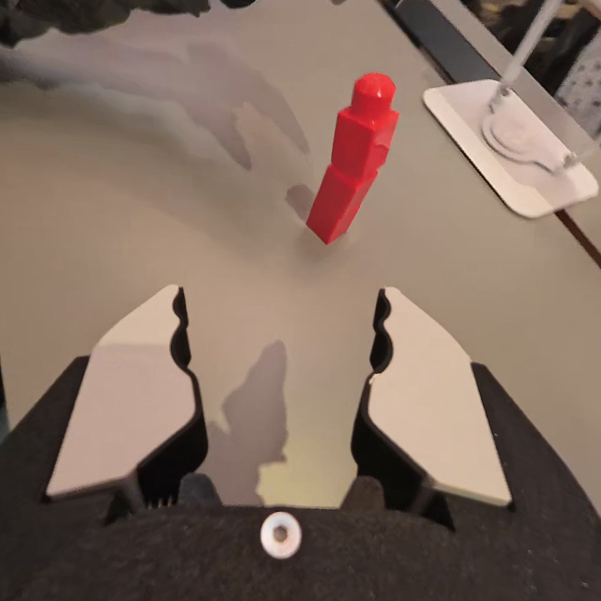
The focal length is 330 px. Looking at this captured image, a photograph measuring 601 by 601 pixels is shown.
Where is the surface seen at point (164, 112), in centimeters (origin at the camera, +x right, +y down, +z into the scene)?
(-15.0, -20.5, 35.2)

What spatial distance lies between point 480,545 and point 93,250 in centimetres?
30.9

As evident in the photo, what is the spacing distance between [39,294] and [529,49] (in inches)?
23.43

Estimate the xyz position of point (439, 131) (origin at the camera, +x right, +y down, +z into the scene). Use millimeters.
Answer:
(179, -219, 442)

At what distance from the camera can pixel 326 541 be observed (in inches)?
1.87

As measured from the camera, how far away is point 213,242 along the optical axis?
29.8cm

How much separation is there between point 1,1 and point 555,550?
438 millimetres

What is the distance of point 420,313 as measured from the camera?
110mm

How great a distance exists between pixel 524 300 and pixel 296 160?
0.925 ft

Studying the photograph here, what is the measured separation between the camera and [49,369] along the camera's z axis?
0.223m

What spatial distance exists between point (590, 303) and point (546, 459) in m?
0.400

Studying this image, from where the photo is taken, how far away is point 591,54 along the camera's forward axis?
139.1 cm

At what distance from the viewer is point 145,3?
0.280 m

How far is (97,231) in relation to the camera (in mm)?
276

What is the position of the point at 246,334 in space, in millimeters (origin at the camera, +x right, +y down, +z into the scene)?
(-46, 29, 268)

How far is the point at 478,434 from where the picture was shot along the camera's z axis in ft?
0.232

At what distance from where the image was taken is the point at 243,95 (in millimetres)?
391

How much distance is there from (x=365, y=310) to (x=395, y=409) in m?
0.232
